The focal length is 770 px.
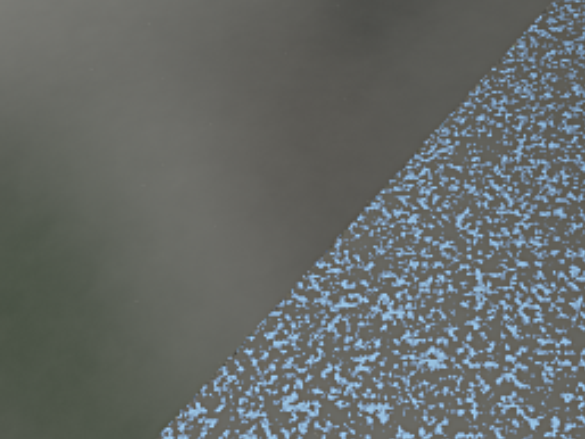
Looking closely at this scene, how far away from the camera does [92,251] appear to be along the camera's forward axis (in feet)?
4.396

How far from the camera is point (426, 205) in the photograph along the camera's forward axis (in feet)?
1.469

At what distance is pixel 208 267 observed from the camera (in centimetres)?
128.3

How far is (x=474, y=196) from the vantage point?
44.7 cm

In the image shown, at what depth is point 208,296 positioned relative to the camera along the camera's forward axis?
1.245m

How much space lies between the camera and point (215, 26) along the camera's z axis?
1720 millimetres

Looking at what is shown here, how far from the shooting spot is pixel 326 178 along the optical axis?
137.3cm
